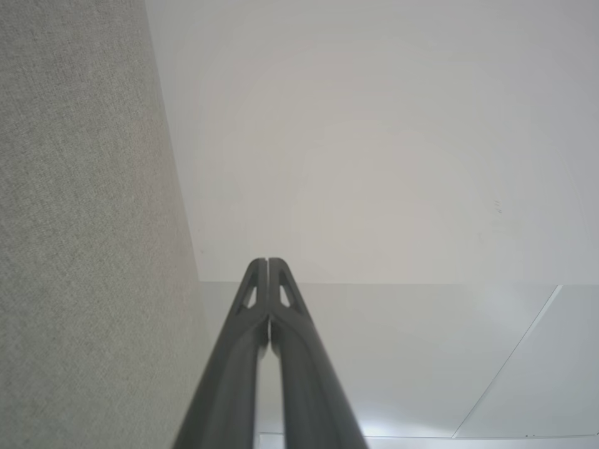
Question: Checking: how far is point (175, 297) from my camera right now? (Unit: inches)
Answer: roughly 14.2 inches

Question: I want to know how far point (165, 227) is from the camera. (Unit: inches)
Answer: roughly 12.9 inches

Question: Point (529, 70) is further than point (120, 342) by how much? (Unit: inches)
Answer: roughly 9.9 inches

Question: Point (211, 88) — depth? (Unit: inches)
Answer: roughly 20.1 inches

